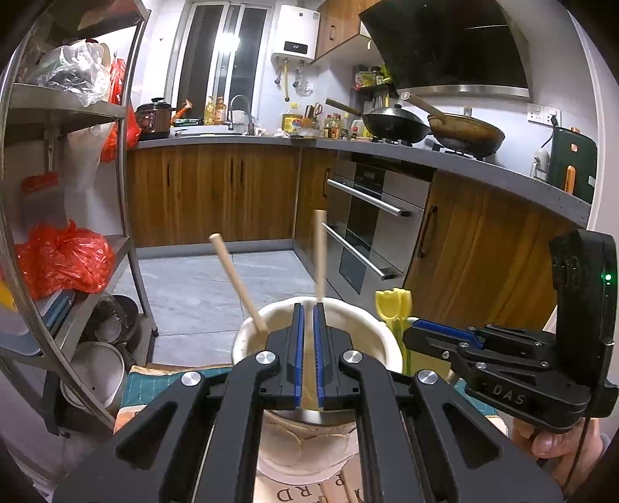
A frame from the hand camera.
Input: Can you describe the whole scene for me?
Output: This is a kitchen with wood-grain cabinets, a grey curved countertop, a built-in oven and a dark range hood above the stove. A metal shelf rack holding bags and containers stands on the left. In the foreground, black gripper jaws with blue strips are in front of a cream container holding wooden-handled utensils, and a hand is visible at the lower right.
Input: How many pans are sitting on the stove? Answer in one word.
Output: Two
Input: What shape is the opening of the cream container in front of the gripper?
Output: The opening of the cream container is round.
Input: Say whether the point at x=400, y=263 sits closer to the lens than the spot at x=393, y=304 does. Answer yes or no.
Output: no
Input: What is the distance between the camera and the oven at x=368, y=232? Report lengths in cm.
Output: about 85.6 cm
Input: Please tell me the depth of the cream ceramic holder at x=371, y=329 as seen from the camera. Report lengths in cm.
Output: about 12.6 cm
